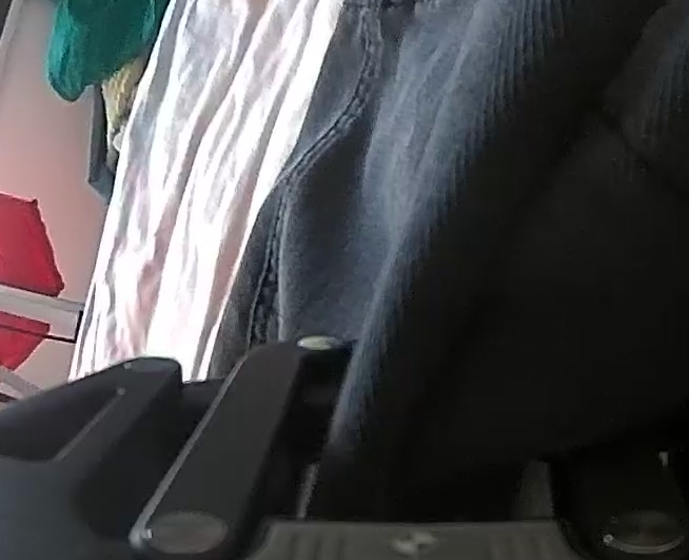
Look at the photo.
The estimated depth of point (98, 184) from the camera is 157.9 centimeters.
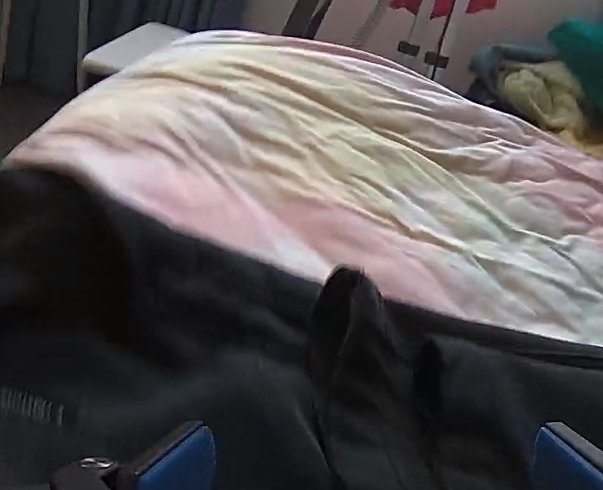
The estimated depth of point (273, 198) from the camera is 45.9 centimeters.
